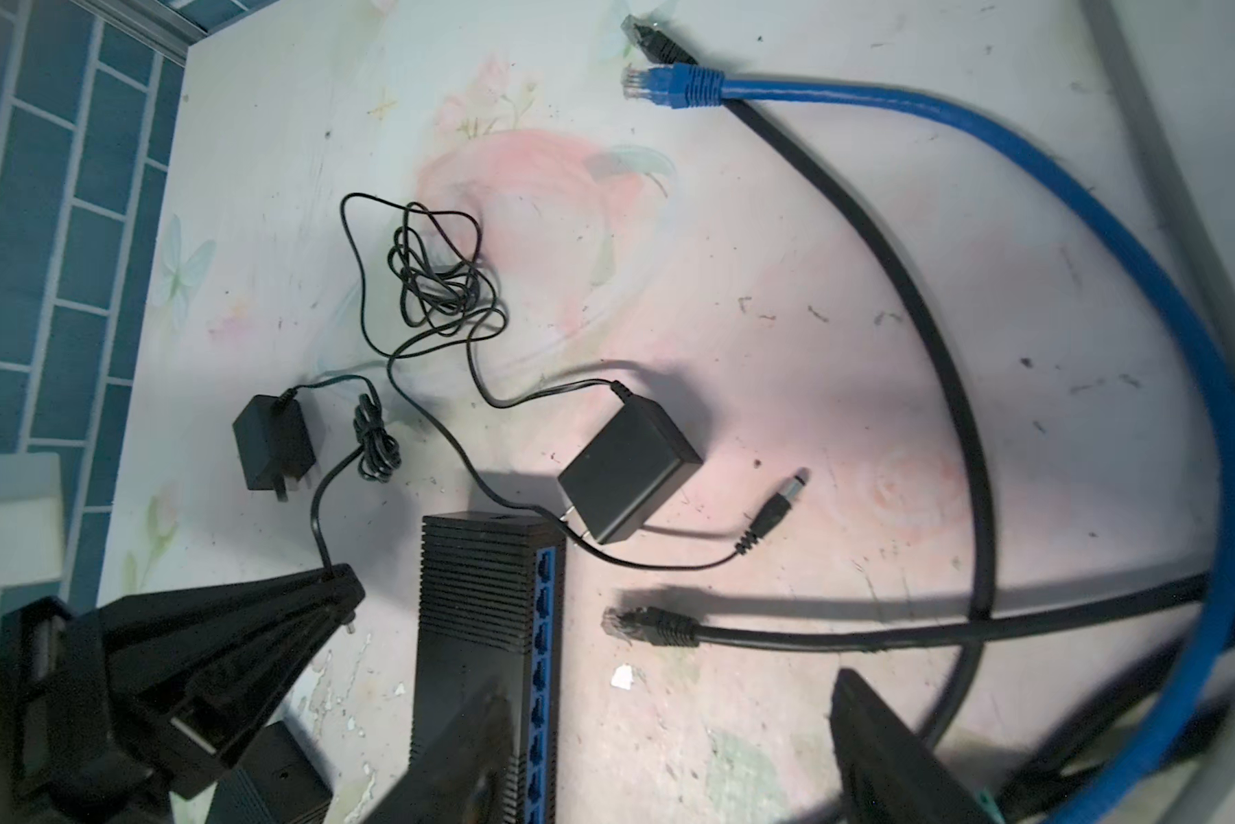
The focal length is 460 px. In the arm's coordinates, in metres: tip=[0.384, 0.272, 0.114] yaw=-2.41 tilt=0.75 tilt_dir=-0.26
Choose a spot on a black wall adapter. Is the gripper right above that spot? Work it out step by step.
Black wall adapter: pixel (637, 461)
Spot straight below the gripper: (773, 602)
Offset right in the picture ~ -0.045 m
Offset up in the picture ~ 0.051 m
Picture right, in the arm's axes = (cos(yaw), sin(yaw)) = (cos(-2.41), sin(-2.41)) = (-0.744, -0.668)
Picture up, in the arm's axes = (-sin(yaw), cos(yaw)) = (0.668, -0.744)
Move = offset right * picture right + offset up * picture up = -0.045 * (-0.744, -0.668) + 0.051 * (0.668, -0.744) = (0.068, -0.008) m
New position = tip + move = (0.384, 0.272) + (0.068, -0.008) = (0.452, 0.264) m
Length of the move = sqrt(0.068**2 + (-0.008)**2) = 0.068 m
Lined up (within 0.02 m)? 0.068 >= 0.02, so no
